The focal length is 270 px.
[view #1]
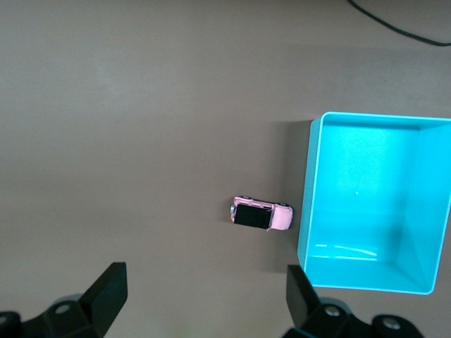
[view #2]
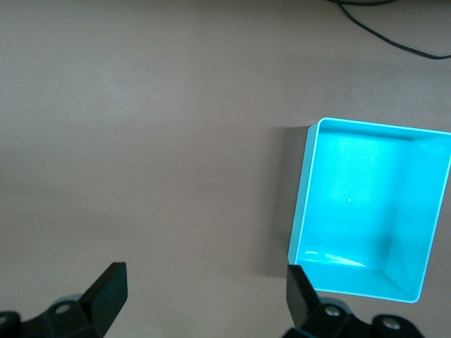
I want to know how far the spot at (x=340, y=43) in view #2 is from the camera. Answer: I'd estimate 551 mm.
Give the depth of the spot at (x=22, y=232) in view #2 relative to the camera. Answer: I'd estimate 632 mm.
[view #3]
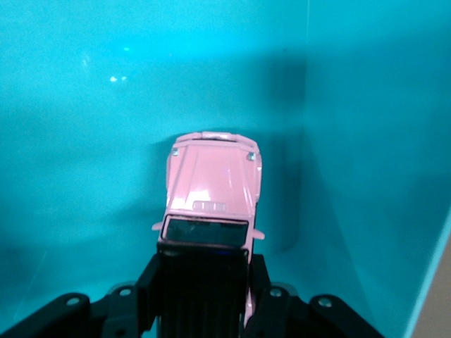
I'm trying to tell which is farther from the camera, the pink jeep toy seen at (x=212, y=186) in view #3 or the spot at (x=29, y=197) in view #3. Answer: The farther one is the spot at (x=29, y=197) in view #3.
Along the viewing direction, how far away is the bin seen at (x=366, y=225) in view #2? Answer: Maybe 599 mm.
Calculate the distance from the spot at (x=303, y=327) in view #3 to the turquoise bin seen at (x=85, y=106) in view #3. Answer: Looks like 156 mm.
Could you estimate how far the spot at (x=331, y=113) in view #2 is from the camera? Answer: About 570 mm from the camera.
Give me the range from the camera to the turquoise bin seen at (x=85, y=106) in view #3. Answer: Somewhere near 155 mm.
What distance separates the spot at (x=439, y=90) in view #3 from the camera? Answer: I'd say 104 mm.
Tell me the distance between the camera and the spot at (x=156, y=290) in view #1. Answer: I'd estimate 639 mm.
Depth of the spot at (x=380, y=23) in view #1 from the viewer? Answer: Depth: 524 mm.
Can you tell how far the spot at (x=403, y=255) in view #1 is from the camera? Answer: The spot at (x=403, y=255) in view #1 sits about 568 mm away.
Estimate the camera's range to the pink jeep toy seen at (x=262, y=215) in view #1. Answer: Depth: 556 mm.
